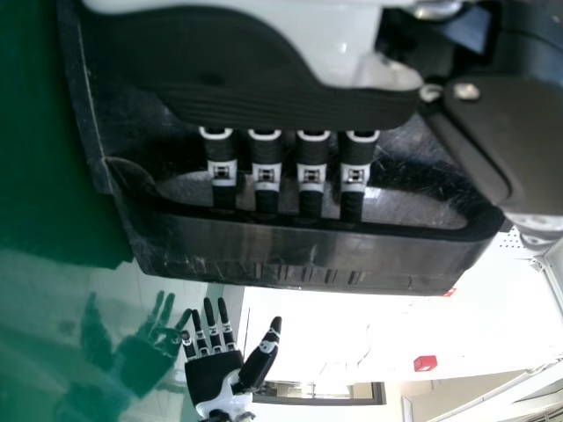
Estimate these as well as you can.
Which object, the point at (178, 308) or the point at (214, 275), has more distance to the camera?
point at (178, 308)
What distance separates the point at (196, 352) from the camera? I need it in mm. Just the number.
395
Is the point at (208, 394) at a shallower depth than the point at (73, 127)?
no
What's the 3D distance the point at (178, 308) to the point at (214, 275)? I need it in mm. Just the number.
203
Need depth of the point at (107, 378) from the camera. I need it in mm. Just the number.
218
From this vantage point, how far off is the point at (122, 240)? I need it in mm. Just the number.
233
